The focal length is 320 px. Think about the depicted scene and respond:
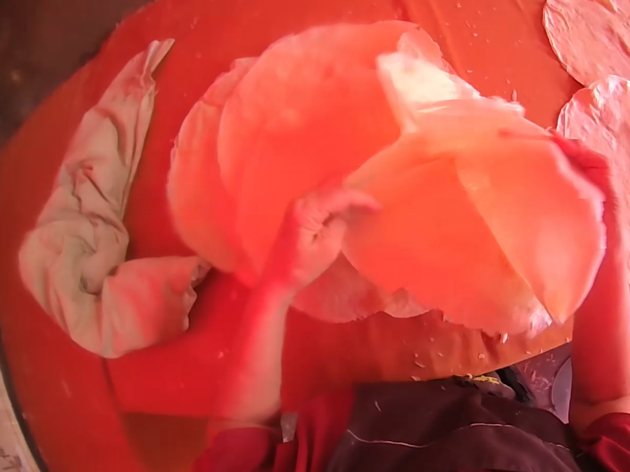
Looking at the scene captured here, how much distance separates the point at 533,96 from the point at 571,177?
0.277 meters

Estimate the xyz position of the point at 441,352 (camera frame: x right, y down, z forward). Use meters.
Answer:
(0.158, 0.154, 0.368)

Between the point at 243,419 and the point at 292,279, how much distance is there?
15.5cm

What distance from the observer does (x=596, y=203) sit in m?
0.177

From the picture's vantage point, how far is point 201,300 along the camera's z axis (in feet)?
1.398

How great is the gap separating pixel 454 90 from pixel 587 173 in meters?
0.230

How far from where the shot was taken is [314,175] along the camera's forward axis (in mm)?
420

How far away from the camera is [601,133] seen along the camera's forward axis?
330 millimetres

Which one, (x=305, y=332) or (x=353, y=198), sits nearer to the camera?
(x=353, y=198)

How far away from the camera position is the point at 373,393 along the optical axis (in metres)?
0.291

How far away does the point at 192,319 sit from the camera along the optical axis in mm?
433

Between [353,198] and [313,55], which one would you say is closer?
[353,198]

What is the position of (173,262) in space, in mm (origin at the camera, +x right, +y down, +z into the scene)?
(-196, 36, 403)

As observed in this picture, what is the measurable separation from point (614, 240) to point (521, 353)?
0.227 m

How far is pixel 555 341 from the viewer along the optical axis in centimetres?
33.0

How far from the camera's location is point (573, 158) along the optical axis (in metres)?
0.198

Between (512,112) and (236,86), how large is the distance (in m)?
0.415

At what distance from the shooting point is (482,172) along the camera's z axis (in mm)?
254

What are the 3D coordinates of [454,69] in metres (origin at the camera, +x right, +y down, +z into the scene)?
(0.201, -0.258, 0.401)

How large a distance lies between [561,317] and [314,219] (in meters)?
0.228
